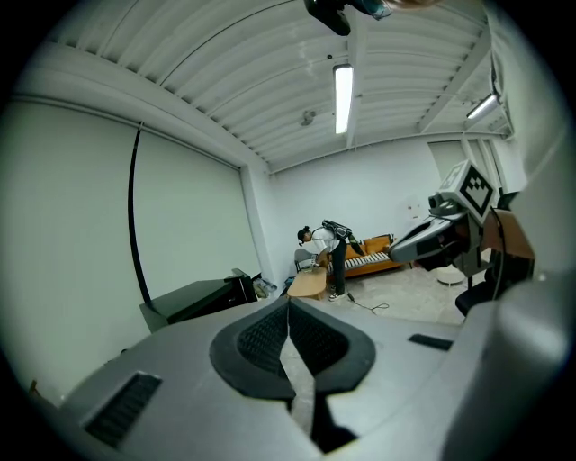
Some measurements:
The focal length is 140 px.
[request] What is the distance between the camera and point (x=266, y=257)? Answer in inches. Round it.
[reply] 95
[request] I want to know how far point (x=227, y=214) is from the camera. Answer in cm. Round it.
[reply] 193
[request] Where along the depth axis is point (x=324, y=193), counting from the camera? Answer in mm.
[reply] 3014
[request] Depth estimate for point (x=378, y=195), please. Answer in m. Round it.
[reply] 2.66
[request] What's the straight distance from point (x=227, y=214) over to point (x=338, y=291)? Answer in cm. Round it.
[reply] 213
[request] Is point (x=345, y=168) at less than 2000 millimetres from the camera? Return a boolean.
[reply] False
